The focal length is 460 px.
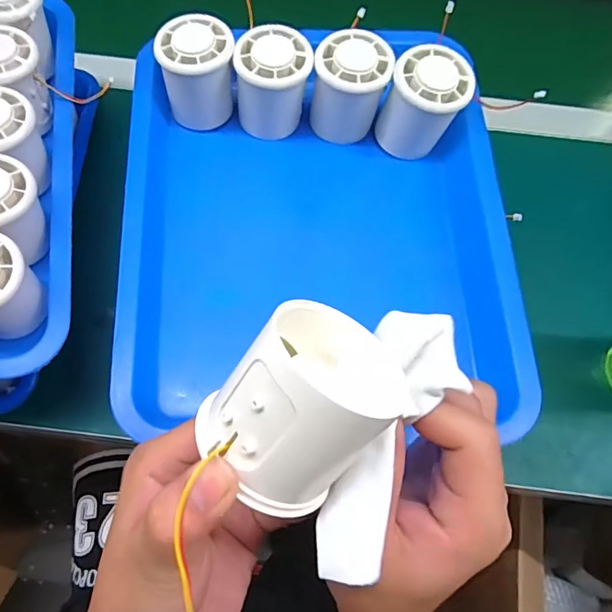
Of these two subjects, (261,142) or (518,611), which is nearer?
(261,142)

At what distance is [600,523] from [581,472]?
623mm

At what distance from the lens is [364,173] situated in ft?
1.32

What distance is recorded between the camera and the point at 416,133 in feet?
1.24

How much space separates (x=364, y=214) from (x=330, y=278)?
6.0 centimetres

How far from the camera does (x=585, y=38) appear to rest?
0.97 metres

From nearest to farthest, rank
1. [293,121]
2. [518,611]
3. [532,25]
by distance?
[293,121] < [518,611] < [532,25]

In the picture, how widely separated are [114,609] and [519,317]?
285 millimetres

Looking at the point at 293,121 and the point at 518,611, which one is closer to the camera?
the point at 293,121

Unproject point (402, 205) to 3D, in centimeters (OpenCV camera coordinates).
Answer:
(7.3, -7.6, 39.0)

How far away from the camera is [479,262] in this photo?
347 mm

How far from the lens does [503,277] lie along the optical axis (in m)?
0.33

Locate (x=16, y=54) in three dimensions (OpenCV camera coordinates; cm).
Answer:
(-20.8, -17.7, 32.9)

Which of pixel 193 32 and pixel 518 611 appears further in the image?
pixel 518 611

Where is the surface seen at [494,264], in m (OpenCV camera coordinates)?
(0.124, -0.025, 0.338)

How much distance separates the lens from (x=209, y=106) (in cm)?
36.8

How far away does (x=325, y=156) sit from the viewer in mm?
402

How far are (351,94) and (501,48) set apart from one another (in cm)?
81.3

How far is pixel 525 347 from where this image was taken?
31.1 cm

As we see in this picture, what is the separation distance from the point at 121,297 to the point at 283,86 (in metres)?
0.19

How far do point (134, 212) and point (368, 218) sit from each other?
0.591 feet

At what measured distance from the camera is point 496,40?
39.66 inches

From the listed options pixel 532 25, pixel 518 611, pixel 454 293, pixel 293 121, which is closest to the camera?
pixel 454 293
